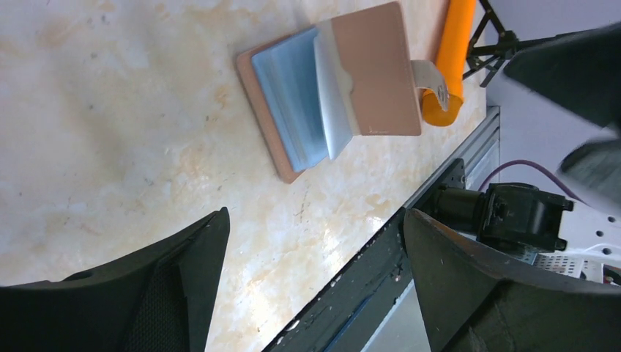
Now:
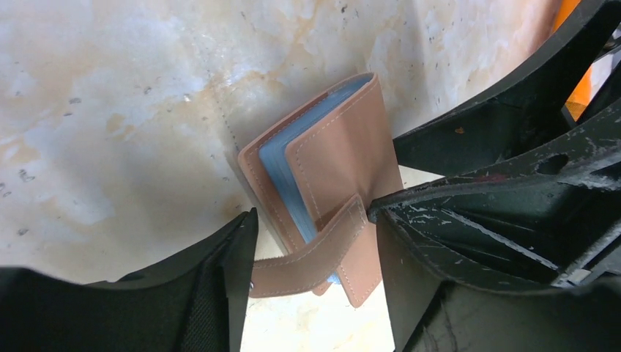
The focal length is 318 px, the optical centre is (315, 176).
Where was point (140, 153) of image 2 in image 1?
[171, 33]
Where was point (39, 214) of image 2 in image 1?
[106, 48]
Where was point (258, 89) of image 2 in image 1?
[246, 20]
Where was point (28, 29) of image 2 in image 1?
out of view
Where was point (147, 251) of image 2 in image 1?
[163, 103]
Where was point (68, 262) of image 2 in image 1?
[114, 89]
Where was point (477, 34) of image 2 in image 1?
hidden
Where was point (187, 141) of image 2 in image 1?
[199, 37]
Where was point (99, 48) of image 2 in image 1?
out of view
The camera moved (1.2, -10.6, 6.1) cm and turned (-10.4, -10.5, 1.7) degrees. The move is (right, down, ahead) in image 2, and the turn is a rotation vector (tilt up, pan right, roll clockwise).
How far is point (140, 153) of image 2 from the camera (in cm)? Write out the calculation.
Same point in image 1: (171, 33)
Lens distortion: small
With the camera's turn undone = (171, 33) rotated by (10.4, 10.5, -1.7) degrees = (221, -27)
Disparity in y = -27 - 153 = -180 px
Pixels from centre = -27 - 176 = -203 px
Depth = (focal length × move down - pixels from centre × move ahead) / disparity = (318 × (-10.6) - (-203) × 6.1) / (-180) = (-3370.8 - (-1238.3)) / (-180) = -2132.5 / (-180) = 11.8 cm
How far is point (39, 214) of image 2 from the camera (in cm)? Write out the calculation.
Same point in image 1: (106, 48)
Lens distortion: small
With the camera's turn undone = (106, 48) rotated by (10.4, 10.5, -1.7) degrees = (163, -2)
Disparity in y = -2 - 214 = -216 px
Pixels from centre = -2 - 176 = -178 px
Depth = (focal length × move down - pixels from centre × move ahead) / disparity = (318 × (-10.6) - (-178) × 6.1) / (-216) = (-3370.8 - (-1085.8)) / (-216) = -2285 / (-216) = 10.6 cm
